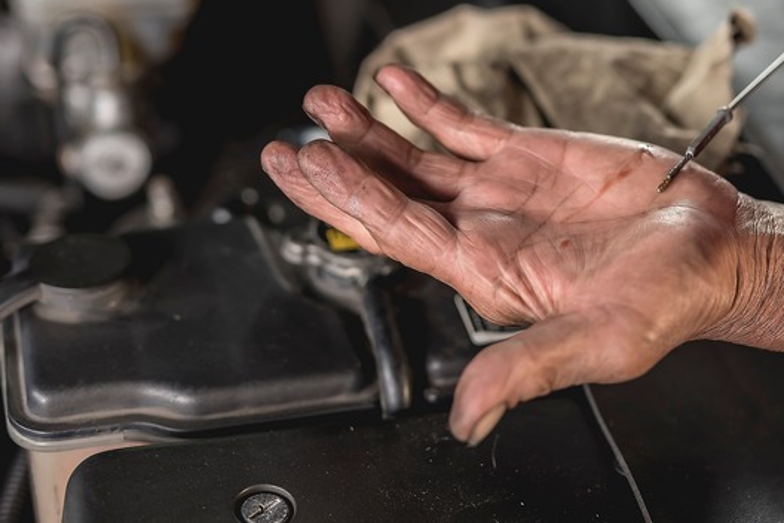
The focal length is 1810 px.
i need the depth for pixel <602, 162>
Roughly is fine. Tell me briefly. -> About 0.71 m.
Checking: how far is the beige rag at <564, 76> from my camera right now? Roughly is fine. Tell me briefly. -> I'd estimate 0.83 m.
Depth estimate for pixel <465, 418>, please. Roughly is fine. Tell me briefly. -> I'd say 0.60 m.
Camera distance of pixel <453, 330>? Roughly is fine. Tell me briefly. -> The camera is 0.72 m from pixel <453, 330>.
